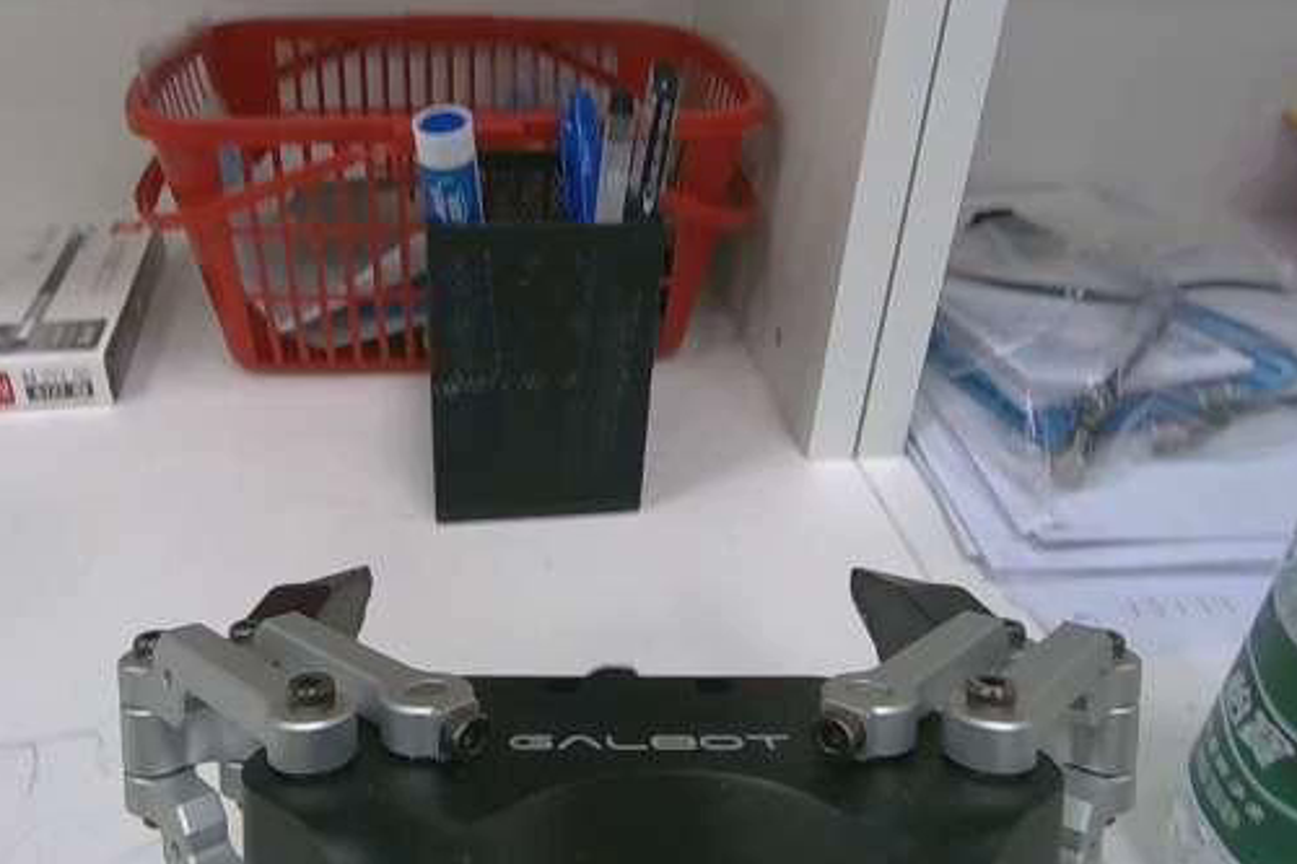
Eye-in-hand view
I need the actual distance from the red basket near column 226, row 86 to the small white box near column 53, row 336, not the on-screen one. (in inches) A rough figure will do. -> 6
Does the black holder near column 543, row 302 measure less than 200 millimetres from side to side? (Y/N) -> Y
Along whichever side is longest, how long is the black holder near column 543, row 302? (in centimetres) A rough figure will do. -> 13
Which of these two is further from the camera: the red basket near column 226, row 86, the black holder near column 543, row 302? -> red basket
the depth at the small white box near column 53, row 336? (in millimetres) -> 408
